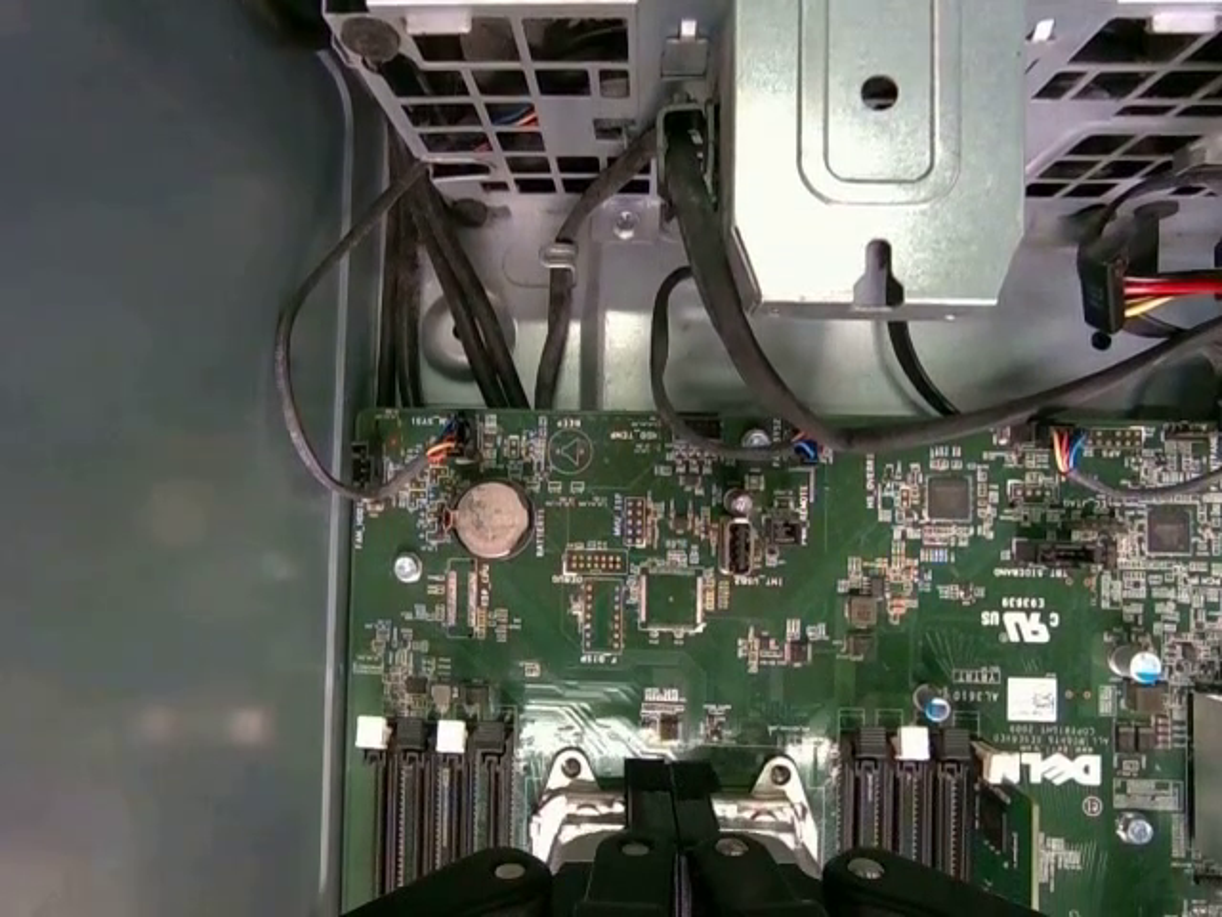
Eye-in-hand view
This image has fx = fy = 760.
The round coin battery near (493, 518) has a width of 0.021 metres.
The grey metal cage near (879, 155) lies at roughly 0.124 metres from the camera.
